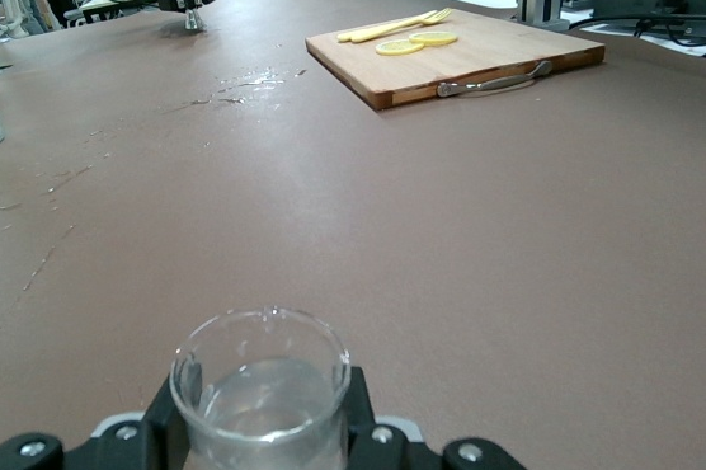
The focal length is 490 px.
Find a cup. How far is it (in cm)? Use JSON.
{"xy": [262, 376], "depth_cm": 15.9}
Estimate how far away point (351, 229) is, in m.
0.298
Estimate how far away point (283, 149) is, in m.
0.424
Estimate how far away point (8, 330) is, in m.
0.265
